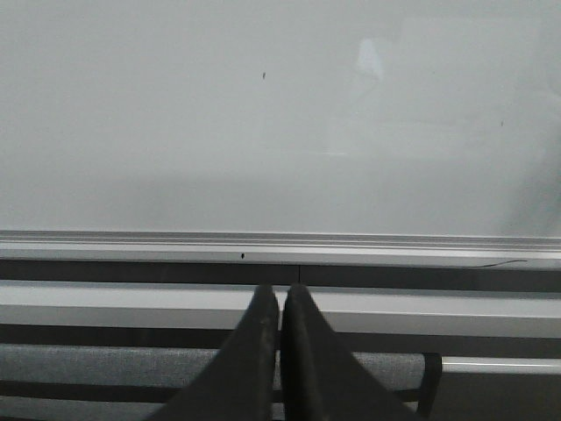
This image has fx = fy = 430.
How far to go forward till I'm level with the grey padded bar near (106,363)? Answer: The grey padded bar near (106,363) is 112 millimeters ahead.
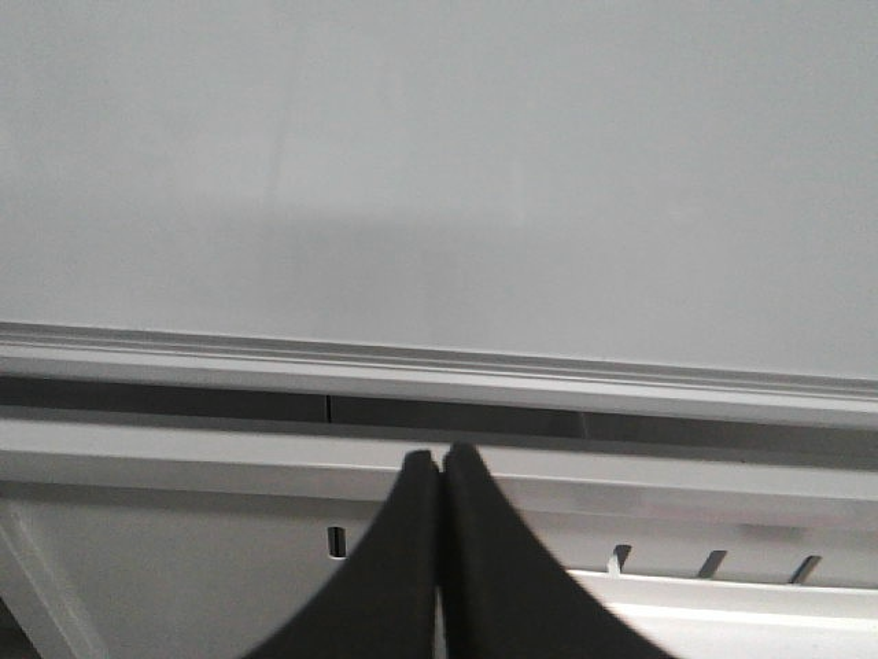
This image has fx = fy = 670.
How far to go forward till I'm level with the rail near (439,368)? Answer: The rail near (439,368) is 107 millimeters ahead.
